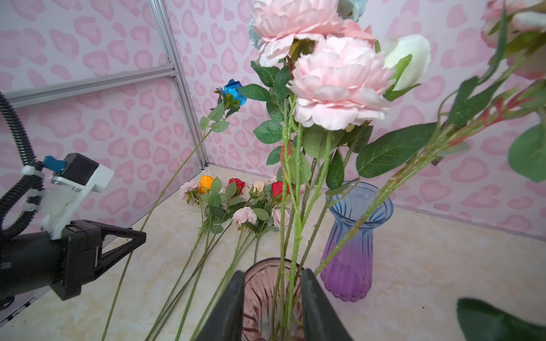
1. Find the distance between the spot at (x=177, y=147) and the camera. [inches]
Roughly 32.5 in from the viewpoint.
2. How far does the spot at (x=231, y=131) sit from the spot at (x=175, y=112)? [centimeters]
~24.3 cm
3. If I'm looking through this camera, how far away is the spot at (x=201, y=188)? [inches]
Roughly 26.6 in.
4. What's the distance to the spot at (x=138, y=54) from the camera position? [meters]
0.636 m.
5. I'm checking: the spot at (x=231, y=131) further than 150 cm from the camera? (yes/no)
no
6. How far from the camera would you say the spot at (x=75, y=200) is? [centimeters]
It's 22.8 cm away.
